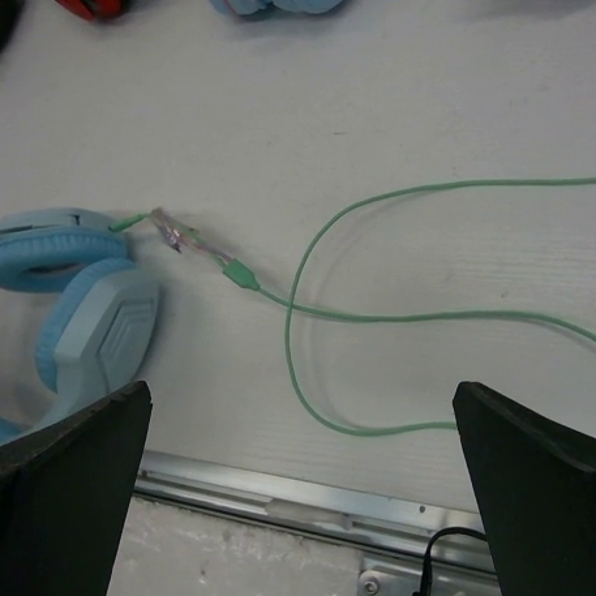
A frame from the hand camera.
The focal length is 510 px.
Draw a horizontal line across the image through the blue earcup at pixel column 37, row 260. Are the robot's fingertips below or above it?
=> below
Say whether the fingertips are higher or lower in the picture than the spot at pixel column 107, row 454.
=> higher
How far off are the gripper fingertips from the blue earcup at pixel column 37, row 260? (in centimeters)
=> 33.9 centimeters
